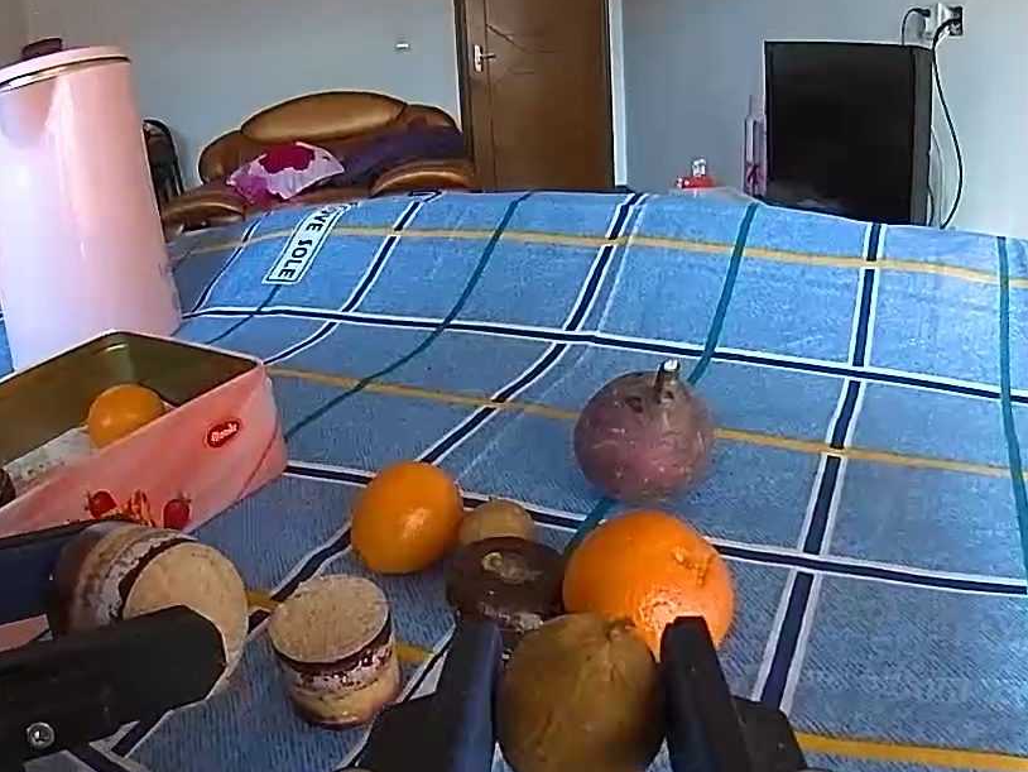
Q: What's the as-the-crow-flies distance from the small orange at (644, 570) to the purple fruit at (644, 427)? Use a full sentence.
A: The actual distance between the small orange at (644, 570) and the purple fruit at (644, 427) is close to 78 millimeters.
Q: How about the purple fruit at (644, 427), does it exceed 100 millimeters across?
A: No
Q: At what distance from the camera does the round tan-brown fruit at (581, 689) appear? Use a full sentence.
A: The round tan-brown fruit at (581, 689) sits 103 millimeters from the camera.
